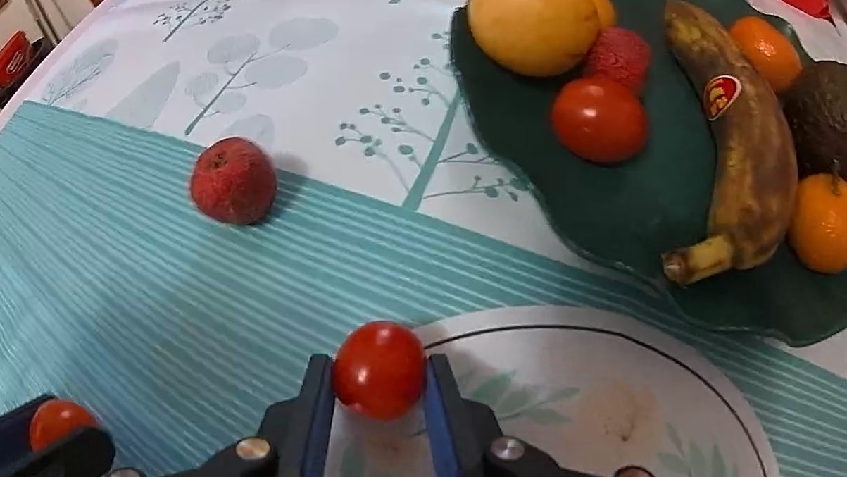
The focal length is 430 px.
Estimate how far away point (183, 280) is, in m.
0.161
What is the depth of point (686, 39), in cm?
14.1
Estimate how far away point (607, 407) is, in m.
0.113
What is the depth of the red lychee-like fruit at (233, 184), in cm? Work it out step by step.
Actual span ≈ 3.2 cm
Edges: (223, 222), (246, 139)
Span in the image = √((246 − 223)² + (222 − 139)²) = 86 px
Distance = focal length × actual span / span in the image = 430 × 3.2 / 86 = 16.0 cm
